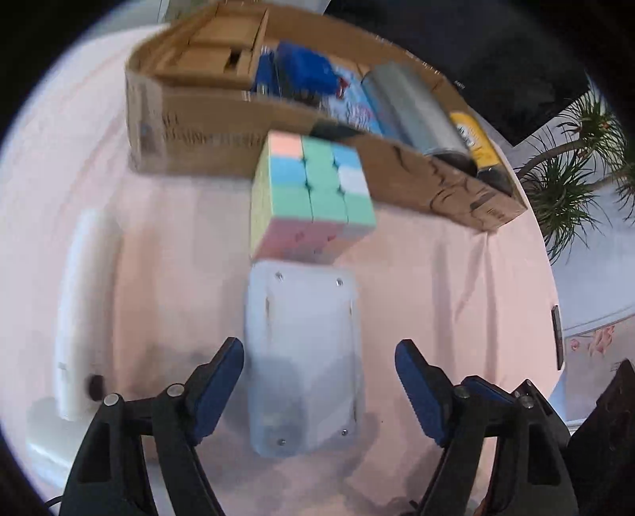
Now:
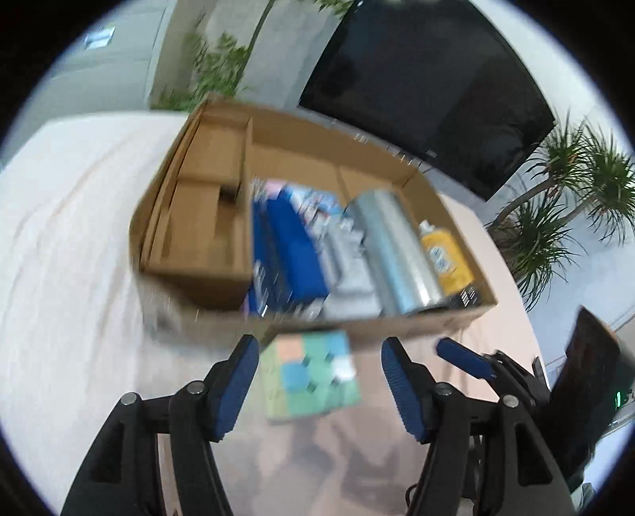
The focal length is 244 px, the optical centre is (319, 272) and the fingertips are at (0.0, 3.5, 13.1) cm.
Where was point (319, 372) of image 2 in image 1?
[320, 176]
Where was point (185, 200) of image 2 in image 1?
[196, 54]
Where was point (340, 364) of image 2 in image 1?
[347, 175]
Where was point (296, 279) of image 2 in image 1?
[298, 71]
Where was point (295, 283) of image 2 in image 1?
[297, 74]
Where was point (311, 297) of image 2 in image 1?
[313, 82]
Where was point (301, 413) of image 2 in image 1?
[292, 215]
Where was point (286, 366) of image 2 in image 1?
[278, 160]
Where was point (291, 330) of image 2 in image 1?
[288, 128]
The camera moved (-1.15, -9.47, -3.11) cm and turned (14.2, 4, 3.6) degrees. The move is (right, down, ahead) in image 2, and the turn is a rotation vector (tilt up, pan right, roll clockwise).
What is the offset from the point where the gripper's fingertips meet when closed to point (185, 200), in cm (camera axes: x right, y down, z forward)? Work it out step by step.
In image 1: (196, 54)
Lens distortion: too large to triangulate
Estimated depth ~ 21.6 cm
Right of the camera ~ -13.8 cm
Down from the camera ~ -7.5 cm
From the fingertips = (right, down, depth) - fingertips = (-13.8, -7.5, 21.6) - (0.0, 3.5, 13.1) = (-13.8, -11.0, 8.5) cm
Would the fingertips close on that exact spot? no
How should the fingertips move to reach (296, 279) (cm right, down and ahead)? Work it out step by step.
In image 1: (298, 71)
Lens distortion: too large to triangulate
Estimated depth ~ 16.6 cm
Right of the camera = (x - centre x) * depth / focal length = (296 - 319) * 16.6 / 244 = -1.6 cm
Down from the camera = (y - centre y) * depth / focal length = (279 - 272) * 16.6 / 244 = 0.5 cm
From the fingertips = (right, down, depth) - fingertips = (-1.6, 0.5, 16.6) - (0.0, 3.5, 13.1) = (-1.6, -3.0, 3.5) cm
Would the fingertips close on that exact spot? no
